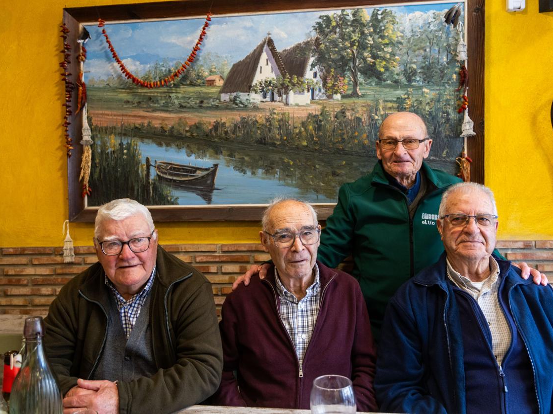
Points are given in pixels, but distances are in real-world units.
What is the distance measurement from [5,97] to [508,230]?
316cm

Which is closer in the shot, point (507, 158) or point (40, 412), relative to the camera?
point (40, 412)

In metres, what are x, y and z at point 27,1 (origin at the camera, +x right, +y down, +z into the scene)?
(-1.57, -1.30, 2.95)

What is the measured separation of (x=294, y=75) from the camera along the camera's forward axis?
2722mm

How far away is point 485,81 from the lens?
257 centimetres

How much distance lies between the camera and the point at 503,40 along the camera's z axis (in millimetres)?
2558

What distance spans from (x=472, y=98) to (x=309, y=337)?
162 cm

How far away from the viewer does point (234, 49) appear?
2.78m

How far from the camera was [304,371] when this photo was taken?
182 centimetres

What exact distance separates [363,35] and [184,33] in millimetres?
1065

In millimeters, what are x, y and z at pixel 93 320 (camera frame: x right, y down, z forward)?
(-731, 454, 1868)

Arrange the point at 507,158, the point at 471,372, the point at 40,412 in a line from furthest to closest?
the point at 507,158 → the point at 471,372 → the point at 40,412

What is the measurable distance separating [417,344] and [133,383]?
104 centimetres

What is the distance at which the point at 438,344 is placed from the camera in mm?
1719

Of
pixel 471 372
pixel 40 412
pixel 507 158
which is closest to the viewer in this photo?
pixel 40 412

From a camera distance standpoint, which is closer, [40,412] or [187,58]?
[40,412]

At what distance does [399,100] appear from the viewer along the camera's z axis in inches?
104

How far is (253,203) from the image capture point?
2.76 meters

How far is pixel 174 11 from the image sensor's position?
280 centimetres

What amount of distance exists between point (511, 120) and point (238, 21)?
1648 millimetres

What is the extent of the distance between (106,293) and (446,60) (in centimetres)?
212

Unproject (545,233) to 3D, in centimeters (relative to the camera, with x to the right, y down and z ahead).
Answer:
(147, 14, 255)

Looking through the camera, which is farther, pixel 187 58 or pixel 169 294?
pixel 187 58
